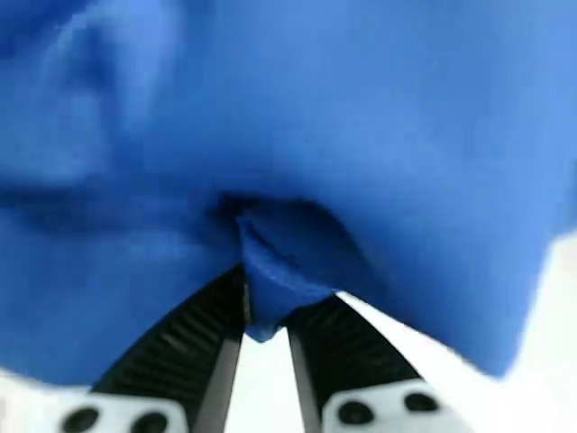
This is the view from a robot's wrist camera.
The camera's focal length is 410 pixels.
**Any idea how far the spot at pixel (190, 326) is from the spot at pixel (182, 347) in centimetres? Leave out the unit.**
0.8

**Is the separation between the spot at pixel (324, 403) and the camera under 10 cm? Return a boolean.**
True

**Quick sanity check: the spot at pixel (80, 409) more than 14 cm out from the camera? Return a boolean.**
False

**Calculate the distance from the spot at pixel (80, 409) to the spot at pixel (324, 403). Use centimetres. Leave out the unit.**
4.5

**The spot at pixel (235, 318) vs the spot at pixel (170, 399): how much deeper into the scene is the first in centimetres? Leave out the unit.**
2.9

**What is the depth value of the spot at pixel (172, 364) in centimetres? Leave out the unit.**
8.8

